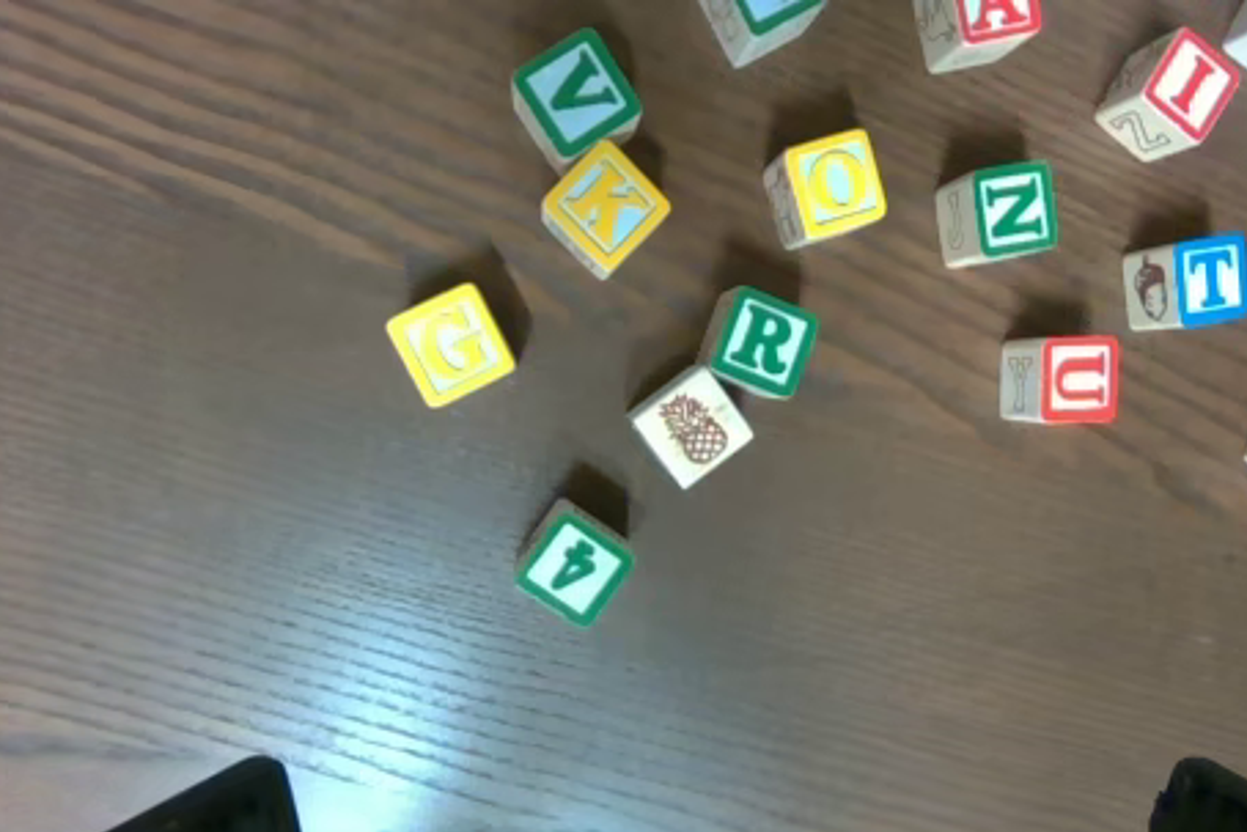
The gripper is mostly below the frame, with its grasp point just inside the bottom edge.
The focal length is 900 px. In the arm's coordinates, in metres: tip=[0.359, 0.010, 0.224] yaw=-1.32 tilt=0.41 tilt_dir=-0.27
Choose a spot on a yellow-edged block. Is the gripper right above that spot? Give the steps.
Yellow-edged block: at (605, 210)
Spot straight below the gripper: (584, 533)
Gap right in the picture ~ 0.008 m
Gap up in the picture ~ 0.102 m
Picture right, in the arm's axes = (cos(yaw), sin(yaw)) = (cos(-1.32), sin(-1.32)) = (0.248, -0.969)
Picture up, in the arm's axes = (-sin(yaw), cos(yaw)) = (0.969, 0.248)
Move = gap right * picture right + gap up * picture up = 0.008 * (0.248, -0.969) + 0.102 * (0.969, 0.248) = (0.101, 0.018) m
Target = tip + move = (0.359, 0.010) + (0.101, 0.018) = (0.460, 0.028) m
Distance to move = sqrt(0.101**2 + 0.018**2) = 0.103 m
Lined up (within 0.02 m)? 0.103 >= 0.02, so no
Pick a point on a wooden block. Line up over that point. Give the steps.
Wooden block: at (1171, 91)
Spot straight below the gripper: (584, 533)
Gap right in the picture ~ 0.205 m
Gap up in the picture ~ 0.153 m
Picture right, in the arm's axes = (cos(yaw), sin(yaw)) = (cos(-1.32), sin(-1.32)) = (0.248, -0.969)
Picture up, in the arm's axes = (-sin(yaw), cos(yaw)) = (0.969, 0.248)
Move = gap right * picture right + gap up * picture up = 0.205 * (0.248, -0.969) + 0.153 * (0.969, 0.248) = (0.199, -0.161) m
Target = tip + move = (0.359, 0.010) + (0.199, -0.161) = (0.558, -0.151) m
Distance to move = sqrt(0.199**2 + (-0.161)**2) = 0.256 m
Lined up already (within 0.02 m)? 0.256 >= 0.02, so no
